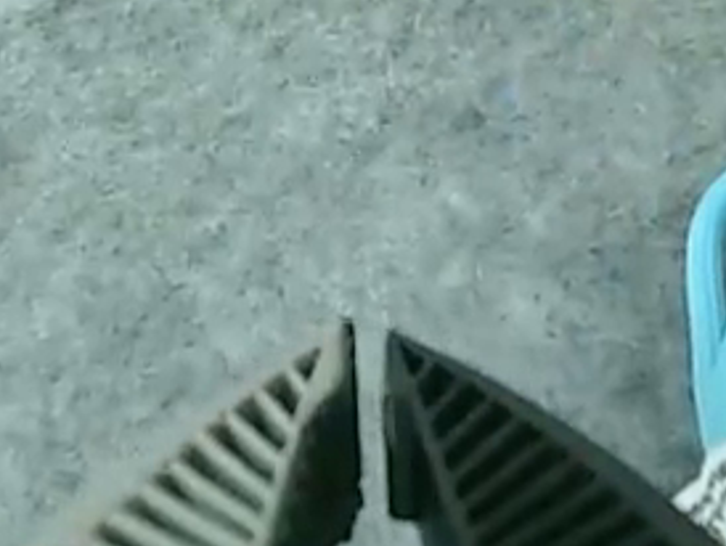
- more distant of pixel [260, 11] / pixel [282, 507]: pixel [260, 11]
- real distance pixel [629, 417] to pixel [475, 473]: 91 millimetres
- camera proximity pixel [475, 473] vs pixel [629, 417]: pixel [475, 473]
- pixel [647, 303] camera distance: 200 millimetres
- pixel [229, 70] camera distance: 263 millimetres
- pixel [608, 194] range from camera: 213 millimetres
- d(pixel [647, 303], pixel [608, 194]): 23 millimetres
